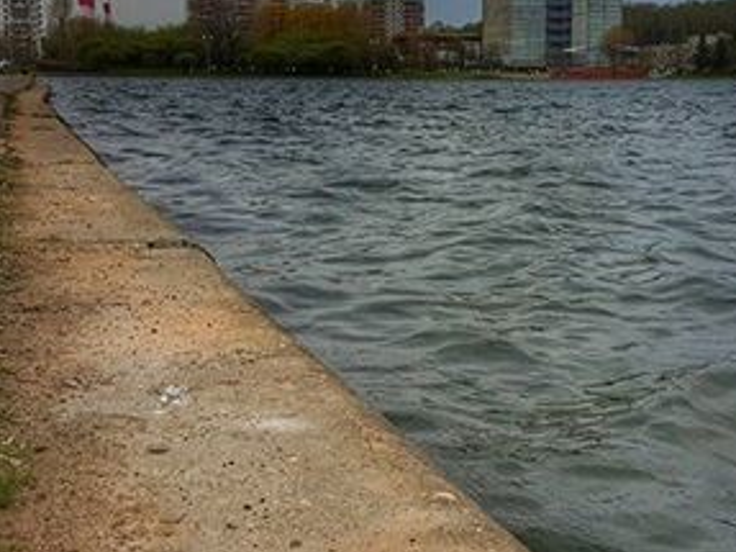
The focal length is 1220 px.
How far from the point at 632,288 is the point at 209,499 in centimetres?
658

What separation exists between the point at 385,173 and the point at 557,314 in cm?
1342

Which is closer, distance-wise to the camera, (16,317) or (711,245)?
(16,317)

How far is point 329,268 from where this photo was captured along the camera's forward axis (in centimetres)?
1081

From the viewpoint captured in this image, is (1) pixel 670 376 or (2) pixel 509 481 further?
(1) pixel 670 376

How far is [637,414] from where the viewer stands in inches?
236

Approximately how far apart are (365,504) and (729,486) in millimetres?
2039

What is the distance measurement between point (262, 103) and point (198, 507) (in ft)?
185

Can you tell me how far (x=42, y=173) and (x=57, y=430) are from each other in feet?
37.6

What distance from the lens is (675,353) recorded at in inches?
290

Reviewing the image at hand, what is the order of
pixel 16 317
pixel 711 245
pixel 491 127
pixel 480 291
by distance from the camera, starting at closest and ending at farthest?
pixel 16 317 < pixel 480 291 < pixel 711 245 < pixel 491 127

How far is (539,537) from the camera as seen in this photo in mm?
4378

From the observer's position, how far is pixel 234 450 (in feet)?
13.5

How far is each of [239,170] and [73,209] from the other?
11.0 m

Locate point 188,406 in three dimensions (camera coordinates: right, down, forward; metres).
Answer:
(-0.67, 0.49, 4.68)

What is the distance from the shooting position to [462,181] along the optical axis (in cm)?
2035

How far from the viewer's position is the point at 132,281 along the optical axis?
7.42 m

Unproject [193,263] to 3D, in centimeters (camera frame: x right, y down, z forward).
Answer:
(-113, -9, 813)

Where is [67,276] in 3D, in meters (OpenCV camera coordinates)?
(-1.82, 0.00, 7.65)

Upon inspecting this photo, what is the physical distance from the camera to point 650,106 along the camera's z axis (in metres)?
62.7

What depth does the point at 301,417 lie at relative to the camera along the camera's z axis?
176 inches

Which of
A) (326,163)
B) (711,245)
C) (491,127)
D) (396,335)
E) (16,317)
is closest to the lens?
(16,317)
